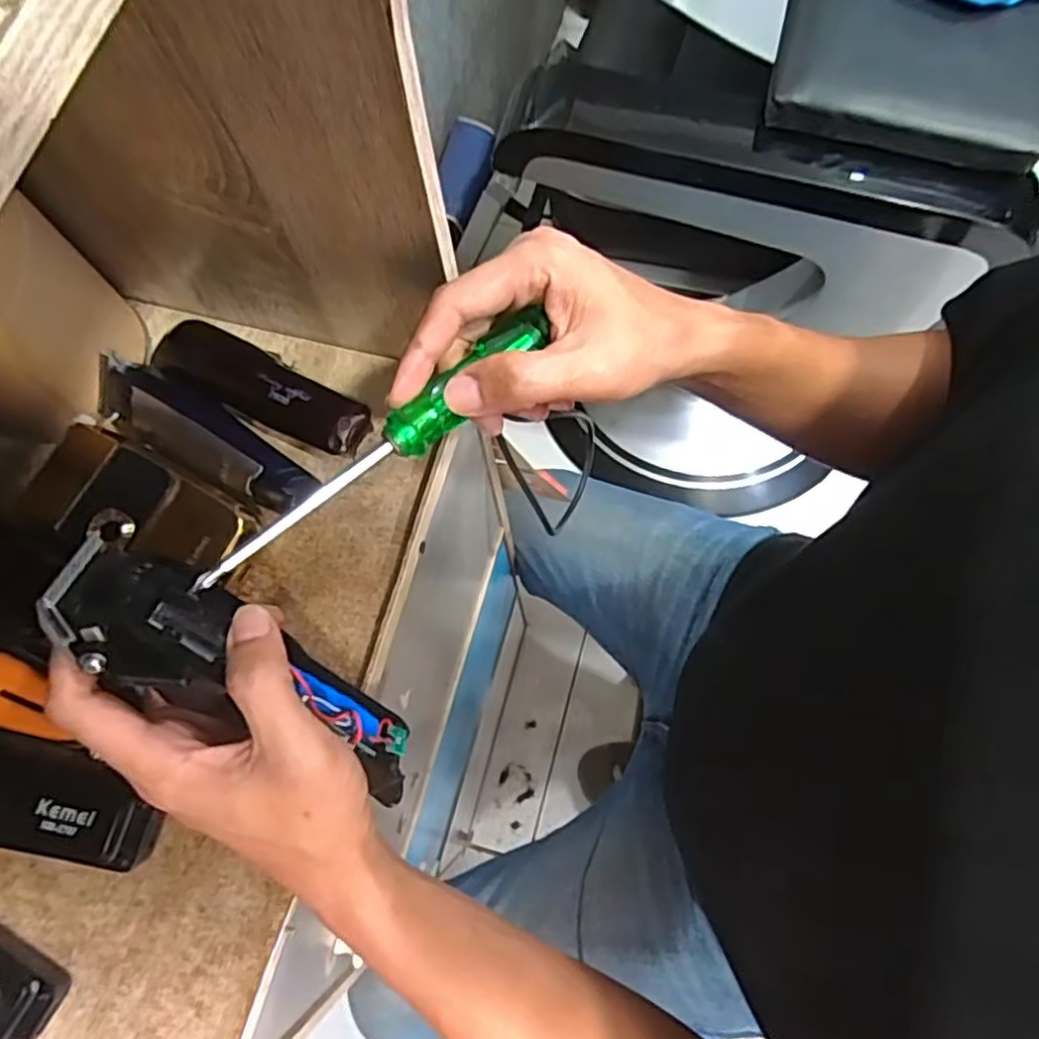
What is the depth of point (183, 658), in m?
0.278
